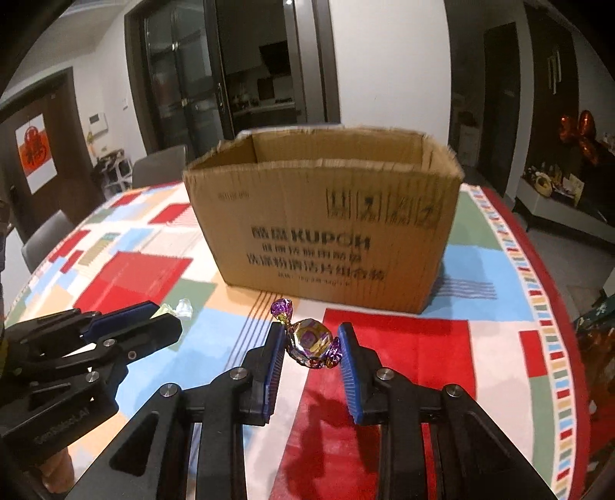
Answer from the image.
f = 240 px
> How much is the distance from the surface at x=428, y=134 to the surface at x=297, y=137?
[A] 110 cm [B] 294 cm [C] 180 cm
[A] 110 cm
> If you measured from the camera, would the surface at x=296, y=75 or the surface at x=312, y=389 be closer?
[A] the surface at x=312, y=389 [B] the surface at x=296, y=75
[A] the surface at x=312, y=389
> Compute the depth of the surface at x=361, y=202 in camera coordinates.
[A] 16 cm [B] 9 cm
[A] 16 cm
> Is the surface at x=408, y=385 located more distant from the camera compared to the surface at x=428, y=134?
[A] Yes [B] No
[B] No
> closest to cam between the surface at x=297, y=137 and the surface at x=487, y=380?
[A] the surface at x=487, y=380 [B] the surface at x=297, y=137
[A] the surface at x=487, y=380
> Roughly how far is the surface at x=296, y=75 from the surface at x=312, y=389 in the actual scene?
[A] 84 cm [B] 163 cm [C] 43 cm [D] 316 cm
[B] 163 cm
